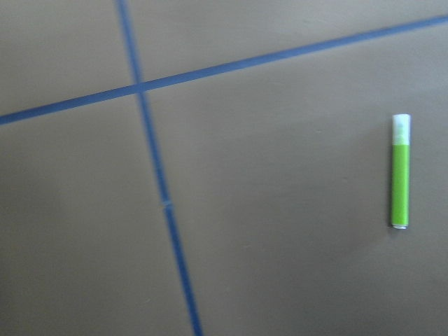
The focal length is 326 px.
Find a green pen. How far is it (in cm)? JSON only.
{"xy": [400, 171], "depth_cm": 38.5}
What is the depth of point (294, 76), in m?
0.381
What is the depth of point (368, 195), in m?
0.383
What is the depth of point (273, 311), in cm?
37.2
